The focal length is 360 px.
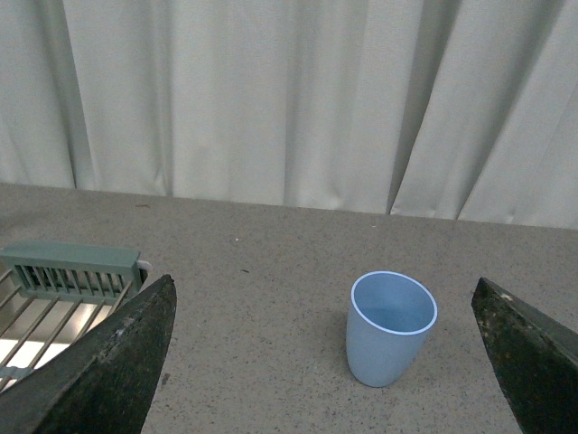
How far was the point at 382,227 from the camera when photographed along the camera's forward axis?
61.5 cm

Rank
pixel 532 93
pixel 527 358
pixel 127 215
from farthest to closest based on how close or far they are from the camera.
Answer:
pixel 127 215
pixel 532 93
pixel 527 358

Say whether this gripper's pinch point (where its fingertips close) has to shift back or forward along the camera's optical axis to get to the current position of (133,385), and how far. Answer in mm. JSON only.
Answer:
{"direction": "back", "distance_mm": 24}

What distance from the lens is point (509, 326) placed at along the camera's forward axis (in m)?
0.083

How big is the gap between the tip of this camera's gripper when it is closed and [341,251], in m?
0.455

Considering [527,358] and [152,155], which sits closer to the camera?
[527,358]

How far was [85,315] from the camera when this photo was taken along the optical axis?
46.1 cm

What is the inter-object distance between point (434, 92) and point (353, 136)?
13.2 centimetres

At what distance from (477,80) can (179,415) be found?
0.570 m

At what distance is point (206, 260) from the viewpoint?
20.33 inches

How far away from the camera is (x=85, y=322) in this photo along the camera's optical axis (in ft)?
1.478

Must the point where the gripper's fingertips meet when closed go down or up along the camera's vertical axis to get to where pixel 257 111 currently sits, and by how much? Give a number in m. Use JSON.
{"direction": "up", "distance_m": 0.190}

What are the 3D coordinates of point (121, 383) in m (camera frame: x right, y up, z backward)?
(-0.034, -0.033, -0.073)

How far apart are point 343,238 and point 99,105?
1.441 feet

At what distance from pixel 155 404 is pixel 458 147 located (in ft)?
1.811

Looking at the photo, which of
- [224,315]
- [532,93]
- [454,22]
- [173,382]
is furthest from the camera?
[532,93]

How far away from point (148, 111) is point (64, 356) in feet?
1.921

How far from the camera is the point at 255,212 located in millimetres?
629

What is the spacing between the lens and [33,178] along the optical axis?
2.137 feet

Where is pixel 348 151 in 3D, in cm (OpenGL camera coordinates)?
(9.8, 11.6, -59.3)

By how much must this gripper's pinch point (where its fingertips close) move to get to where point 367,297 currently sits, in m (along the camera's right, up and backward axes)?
(0.071, -0.060, -0.271)

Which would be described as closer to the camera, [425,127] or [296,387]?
[296,387]

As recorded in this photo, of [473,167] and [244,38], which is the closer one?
[244,38]

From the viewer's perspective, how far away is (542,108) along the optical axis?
0.524m

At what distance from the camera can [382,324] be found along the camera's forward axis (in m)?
0.393

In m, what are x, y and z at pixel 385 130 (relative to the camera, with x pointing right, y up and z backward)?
(0.151, 0.143, -0.561)

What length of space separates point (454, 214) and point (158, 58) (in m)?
0.563
